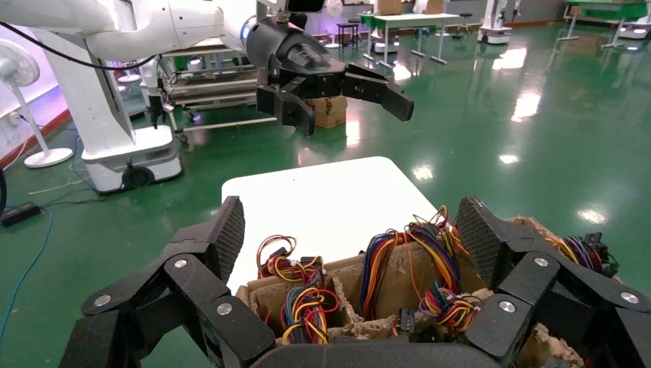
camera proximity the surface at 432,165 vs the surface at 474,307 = The surface at 474,307
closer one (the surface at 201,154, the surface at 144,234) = The surface at 144,234
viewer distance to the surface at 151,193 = 2.05 meters
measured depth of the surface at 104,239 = 1.70 meters
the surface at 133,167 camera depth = 1.99 meters
